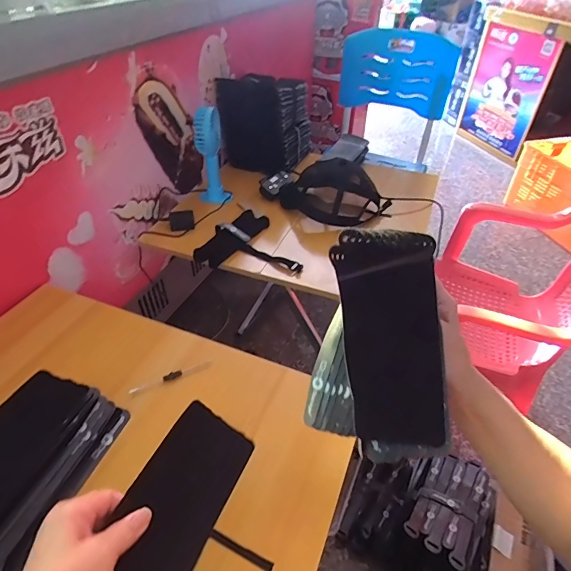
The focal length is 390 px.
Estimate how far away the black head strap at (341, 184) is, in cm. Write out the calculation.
Opposite edges: (279, 201), (391, 201)
Physical span: about 27.2 cm
Apparent span = 391 - 279 = 112 px
Distance = focal length * physical span / apparent span = 390 * 27.2 / 112 = 94.7 cm
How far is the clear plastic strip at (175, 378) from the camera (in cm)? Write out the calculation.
Opposite edges: (128, 392), (211, 362)
Physical span: about 12.4 cm
Apparent span = sqrt((211 - 128)^2 + (392 - 362)^2) = 88 px
Distance = focal length * physical span / apparent span = 390 * 12.4 / 88 = 55.0 cm
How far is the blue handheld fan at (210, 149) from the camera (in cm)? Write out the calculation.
Opposite edges: (206, 106), (217, 204)
Physical span: about 23.3 cm
Apparent span = sqrt((217 - 206)^2 + (204 - 106)^2) = 99 px
Distance = focal length * physical span / apparent span = 390 * 23.3 / 99 = 91.8 cm
